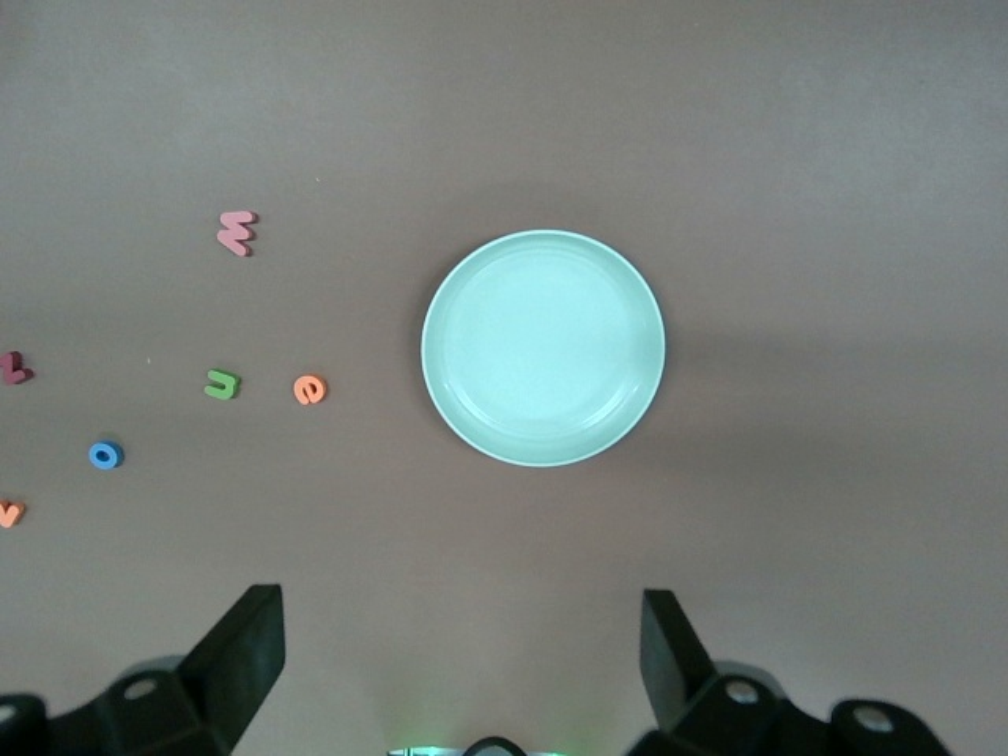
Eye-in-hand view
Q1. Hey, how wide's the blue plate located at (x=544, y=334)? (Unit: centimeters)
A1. 20

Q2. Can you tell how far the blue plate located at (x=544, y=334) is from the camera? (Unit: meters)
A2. 0.51

